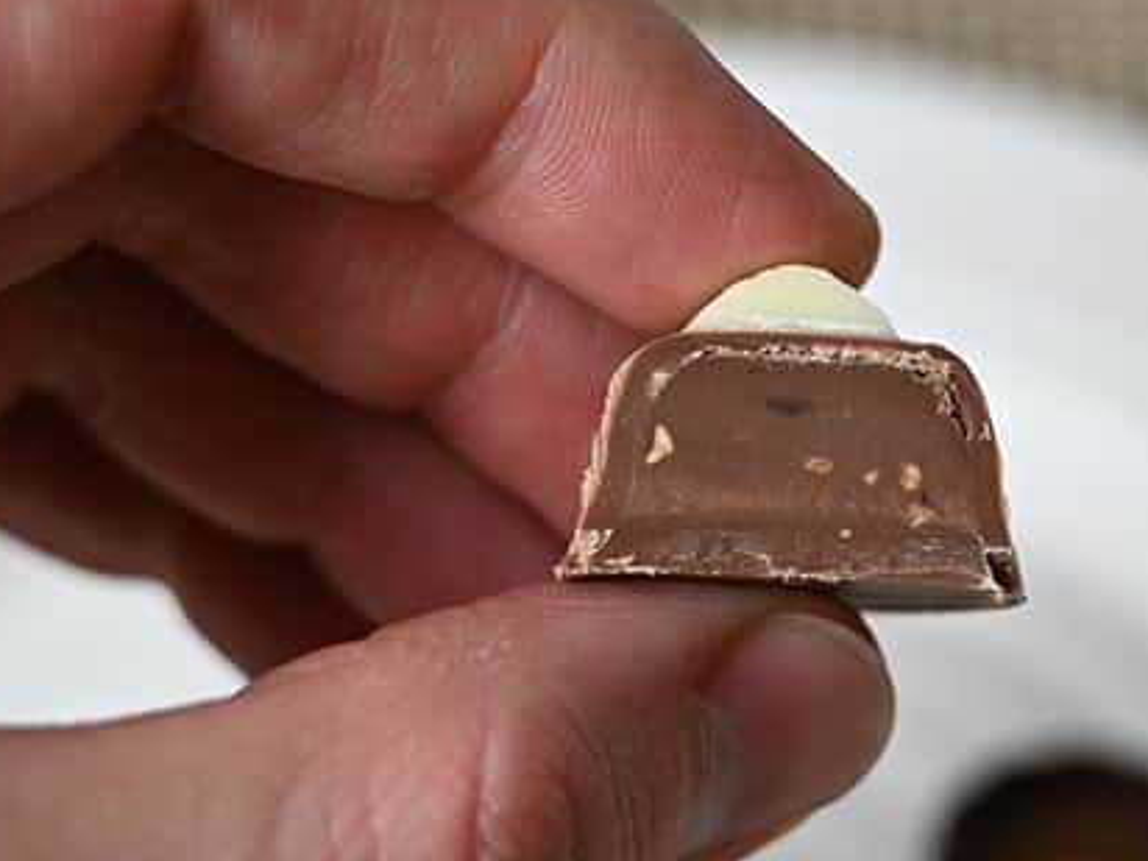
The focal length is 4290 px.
Can the hand, opened 6 centimeters, get around the chocolate candy at (x=801, y=455)? Answer yes or no. Answer: Yes.
Say the depth of the chocolate candy at (x=801, y=455). Give it in cm. Reply in plain English. Answer: I'd say 27.7 centimeters.
